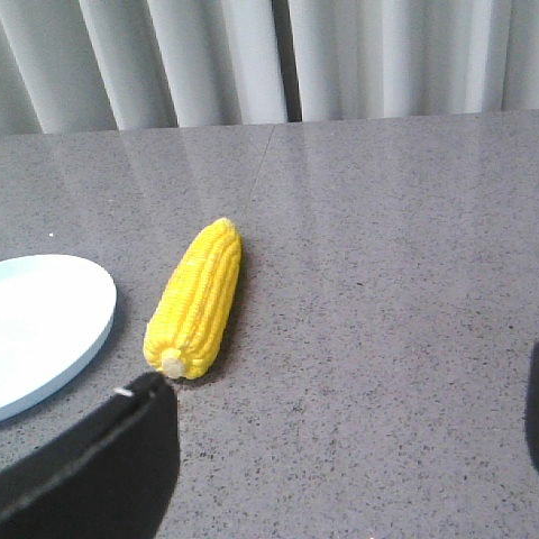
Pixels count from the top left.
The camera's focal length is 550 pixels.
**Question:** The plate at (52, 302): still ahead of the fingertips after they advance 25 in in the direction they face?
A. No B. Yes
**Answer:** A. No

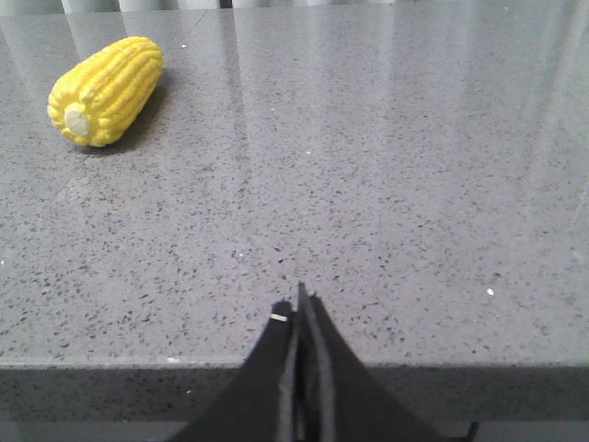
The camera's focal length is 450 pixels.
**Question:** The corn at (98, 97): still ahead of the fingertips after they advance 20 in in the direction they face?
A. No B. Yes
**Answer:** A. No

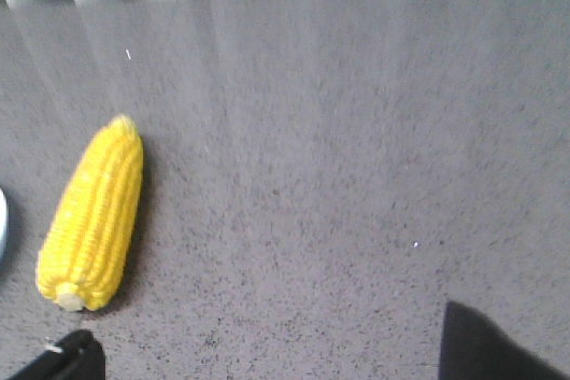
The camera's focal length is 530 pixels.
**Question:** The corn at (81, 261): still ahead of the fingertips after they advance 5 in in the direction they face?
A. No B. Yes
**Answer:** B. Yes

